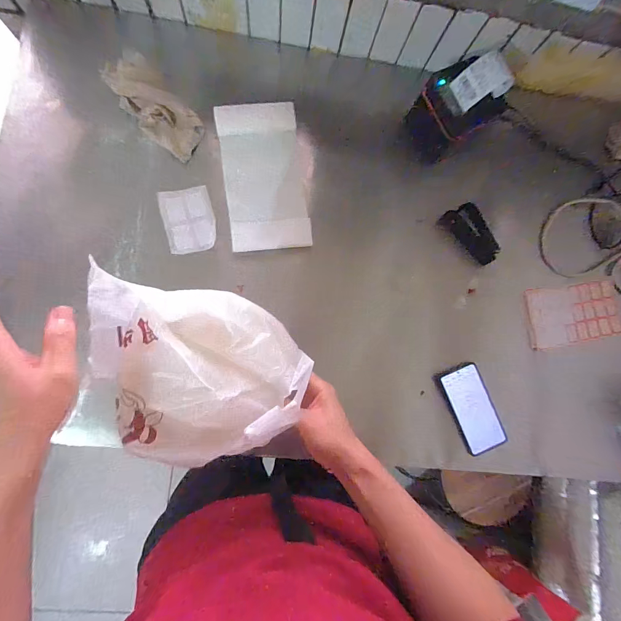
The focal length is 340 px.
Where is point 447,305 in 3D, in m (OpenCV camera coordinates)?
(0.260, -0.009, 0.656)

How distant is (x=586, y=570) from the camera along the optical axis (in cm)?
79.8

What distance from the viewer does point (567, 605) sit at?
81.2cm

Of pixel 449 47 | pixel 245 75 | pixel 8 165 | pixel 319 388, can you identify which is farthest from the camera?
pixel 245 75

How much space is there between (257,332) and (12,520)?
24.7 centimetres

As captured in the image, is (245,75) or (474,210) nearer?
(474,210)

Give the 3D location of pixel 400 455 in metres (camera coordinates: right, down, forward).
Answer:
(0.176, 0.283, 0.673)

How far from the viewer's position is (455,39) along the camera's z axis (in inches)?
25.24

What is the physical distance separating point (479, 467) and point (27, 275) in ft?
2.928

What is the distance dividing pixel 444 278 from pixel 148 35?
738mm

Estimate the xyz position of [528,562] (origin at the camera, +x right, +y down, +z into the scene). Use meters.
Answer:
(0.565, 0.655, 0.894)

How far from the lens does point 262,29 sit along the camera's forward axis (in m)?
0.661

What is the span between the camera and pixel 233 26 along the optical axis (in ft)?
2.171

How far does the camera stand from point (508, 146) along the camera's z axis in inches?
30.49

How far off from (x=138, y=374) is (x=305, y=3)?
68.8 cm

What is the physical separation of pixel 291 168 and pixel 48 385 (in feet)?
1.763

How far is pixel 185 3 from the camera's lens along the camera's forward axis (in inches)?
24.69

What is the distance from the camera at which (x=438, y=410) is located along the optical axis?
64.9 cm

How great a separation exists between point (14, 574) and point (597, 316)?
915 millimetres

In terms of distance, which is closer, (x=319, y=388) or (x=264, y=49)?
(x=319, y=388)

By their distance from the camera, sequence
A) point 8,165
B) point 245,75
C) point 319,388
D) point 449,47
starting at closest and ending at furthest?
point 319,388 < point 8,165 < point 449,47 < point 245,75

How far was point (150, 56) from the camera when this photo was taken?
0.689m
